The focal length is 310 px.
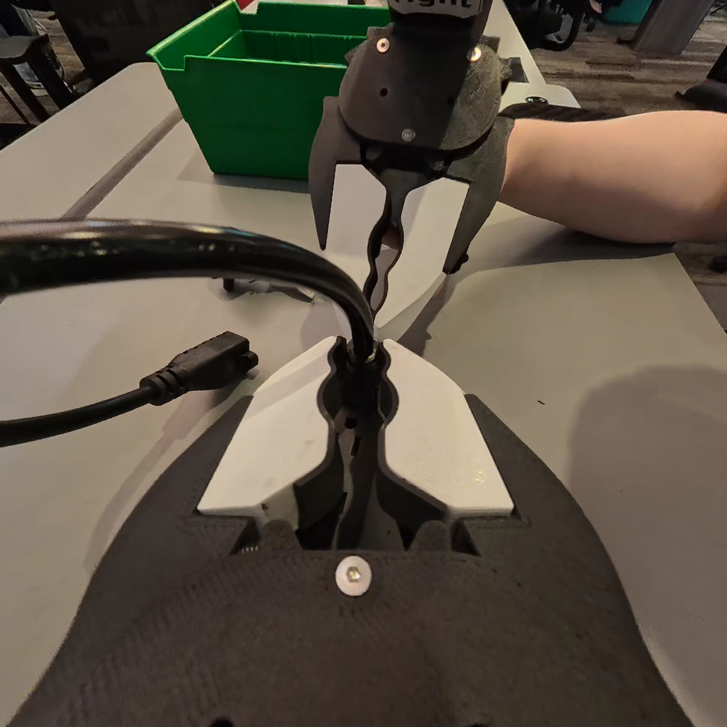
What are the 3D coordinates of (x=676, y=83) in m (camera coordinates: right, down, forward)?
(2.501, -2.232, 2.435)

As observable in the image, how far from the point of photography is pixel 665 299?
261mm

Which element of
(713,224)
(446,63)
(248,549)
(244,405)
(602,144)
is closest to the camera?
(248,549)

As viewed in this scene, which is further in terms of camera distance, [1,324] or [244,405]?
[1,324]

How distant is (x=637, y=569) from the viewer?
15.9 cm

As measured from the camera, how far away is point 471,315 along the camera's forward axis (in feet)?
0.813

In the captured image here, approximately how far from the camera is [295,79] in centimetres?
26.1

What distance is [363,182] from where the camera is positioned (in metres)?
0.145

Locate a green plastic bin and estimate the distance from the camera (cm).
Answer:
(251, 106), 28.4 cm

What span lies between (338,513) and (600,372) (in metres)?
0.208

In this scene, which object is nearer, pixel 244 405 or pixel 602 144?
pixel 244 405

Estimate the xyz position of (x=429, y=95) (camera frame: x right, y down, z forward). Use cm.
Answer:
(3.0, -11.9, 13.6)

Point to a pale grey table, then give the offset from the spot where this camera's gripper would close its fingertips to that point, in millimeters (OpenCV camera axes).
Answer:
(551, 393), offset (131, 30, 68)

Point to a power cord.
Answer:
[197, 251]

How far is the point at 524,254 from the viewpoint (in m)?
0.289

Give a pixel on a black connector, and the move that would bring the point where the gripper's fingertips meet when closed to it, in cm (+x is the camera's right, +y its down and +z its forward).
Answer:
[208, 365], offset (-9.0, 1.0, 3.5)

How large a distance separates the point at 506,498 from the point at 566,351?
0.210 metres

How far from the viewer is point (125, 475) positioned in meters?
0.178

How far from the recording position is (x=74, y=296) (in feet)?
0.821

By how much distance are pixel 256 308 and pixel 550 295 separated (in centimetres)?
24.8

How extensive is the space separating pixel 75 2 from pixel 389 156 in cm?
158.4
